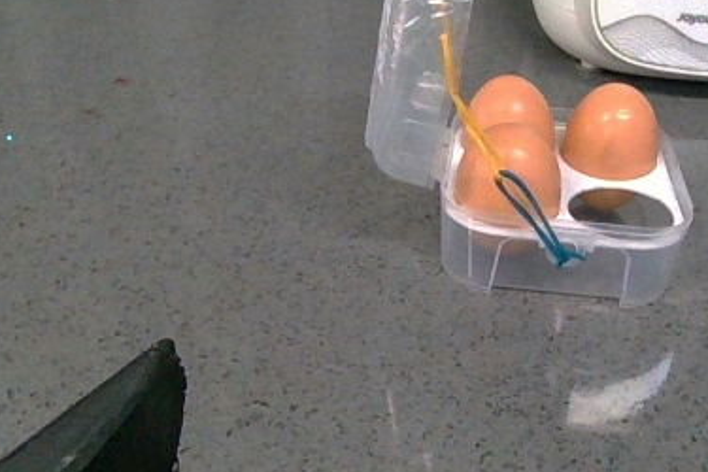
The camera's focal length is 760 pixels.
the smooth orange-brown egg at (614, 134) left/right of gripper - right
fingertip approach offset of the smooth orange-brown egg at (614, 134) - 219 millimetres
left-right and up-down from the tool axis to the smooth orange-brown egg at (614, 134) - 74 millimetres right and 64 millimetres down
